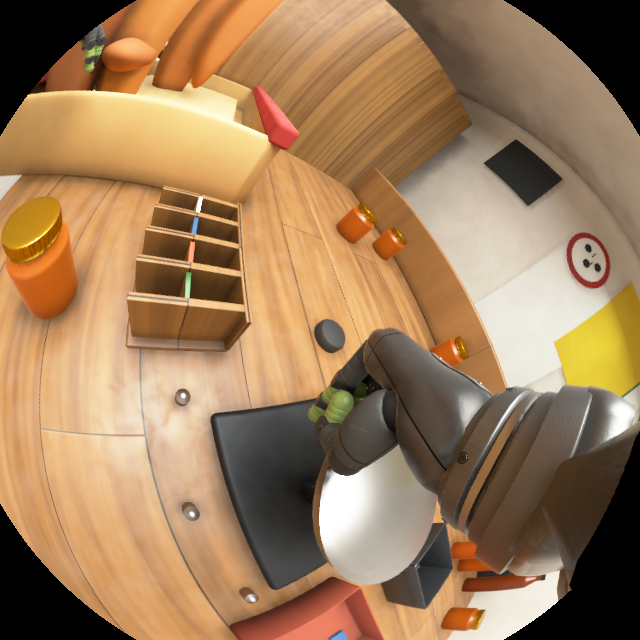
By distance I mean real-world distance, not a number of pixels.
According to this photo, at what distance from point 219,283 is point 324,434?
20.3cm

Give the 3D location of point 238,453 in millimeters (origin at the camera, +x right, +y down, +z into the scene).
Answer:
(-92, 151, 209)

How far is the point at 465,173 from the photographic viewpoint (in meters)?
1.493

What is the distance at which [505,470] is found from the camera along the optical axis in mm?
33

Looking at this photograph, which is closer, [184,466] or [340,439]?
[340,439]

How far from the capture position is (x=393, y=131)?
126.3cm

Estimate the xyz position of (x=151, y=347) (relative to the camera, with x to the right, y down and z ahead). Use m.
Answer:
(-0.200, 0.033, 0.210)

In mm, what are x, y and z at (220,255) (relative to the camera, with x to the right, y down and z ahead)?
(-130, -84, 262)

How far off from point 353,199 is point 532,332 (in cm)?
158.8

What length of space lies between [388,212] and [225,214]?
970mm

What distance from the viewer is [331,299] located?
49.9 centimetres

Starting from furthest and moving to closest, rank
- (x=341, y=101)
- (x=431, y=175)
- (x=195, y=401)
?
1. (x=431, y=175)
2. (x=341, y=101)
3. (x=195, y=401)

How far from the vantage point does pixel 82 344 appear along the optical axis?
0.150 m

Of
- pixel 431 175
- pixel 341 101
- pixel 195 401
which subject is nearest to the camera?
pixel 195 401

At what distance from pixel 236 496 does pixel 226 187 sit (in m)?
0.523

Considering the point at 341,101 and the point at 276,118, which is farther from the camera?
the point at 341,101

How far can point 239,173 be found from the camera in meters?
0.361

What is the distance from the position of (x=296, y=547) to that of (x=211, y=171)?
0.627 meters

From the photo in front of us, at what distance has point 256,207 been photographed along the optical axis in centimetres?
49.1

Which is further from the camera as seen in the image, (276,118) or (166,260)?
(276,118)

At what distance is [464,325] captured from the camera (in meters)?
0.738

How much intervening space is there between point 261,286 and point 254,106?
3.130 ft

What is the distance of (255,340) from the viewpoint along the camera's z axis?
1.058 feet
